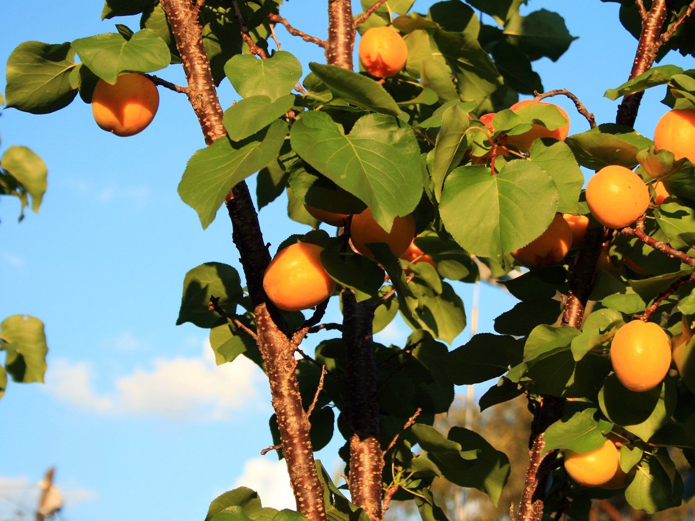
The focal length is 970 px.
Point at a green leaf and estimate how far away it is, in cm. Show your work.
Pixel: (365, 161)
Edges: (297, 120), (422, 193)
Apparent span = √((422 - 297)² + (193 - 120)²) = 145 px
Real span ≈ 8.5 cm
Depth = focal length × real span / apparent span = 970 × 8.5 / 145 = 56.9 cm
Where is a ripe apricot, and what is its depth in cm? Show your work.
Pixel: (297, 278)
Edges: (275, 305), (321, 247)
Apparent span = √((321 - 275)² + (305 - 247)²) = 74 px
Real span ≈ 4.6 cm
Depth = focal length × real span / apparent span = 970 × 4.6 / 74 = 60.3 cm
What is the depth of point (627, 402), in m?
0.622
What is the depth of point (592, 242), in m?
0.688
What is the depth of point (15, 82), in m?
0.635
